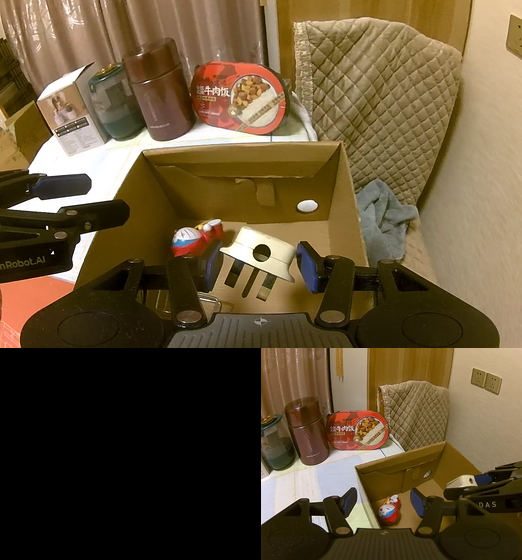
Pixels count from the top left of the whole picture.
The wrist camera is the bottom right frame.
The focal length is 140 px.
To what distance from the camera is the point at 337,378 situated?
804 mm

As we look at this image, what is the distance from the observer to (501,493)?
102mm

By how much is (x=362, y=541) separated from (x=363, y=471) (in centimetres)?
19.2

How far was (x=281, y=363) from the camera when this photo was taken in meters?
0.69

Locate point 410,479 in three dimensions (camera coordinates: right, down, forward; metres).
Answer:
(0.043, 0.057, 0.319)

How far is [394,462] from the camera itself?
25.9cm

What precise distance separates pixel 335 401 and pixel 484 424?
1.09 m

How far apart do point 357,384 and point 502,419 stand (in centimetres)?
69.5

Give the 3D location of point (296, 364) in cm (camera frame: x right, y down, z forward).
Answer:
(-73.9, -72.0, 76.3)

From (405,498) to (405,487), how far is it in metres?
0.03

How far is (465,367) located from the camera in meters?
0.57

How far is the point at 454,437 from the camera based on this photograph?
2.667 feet

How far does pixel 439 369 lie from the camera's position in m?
0.60

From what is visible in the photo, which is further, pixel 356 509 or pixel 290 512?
pixel 356 509

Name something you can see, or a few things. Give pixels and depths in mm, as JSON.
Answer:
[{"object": "brown flask", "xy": [309, 434], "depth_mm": 342}]

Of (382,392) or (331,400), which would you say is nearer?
(382,392)

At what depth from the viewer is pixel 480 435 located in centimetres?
65.1

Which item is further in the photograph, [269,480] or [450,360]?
[450,360]
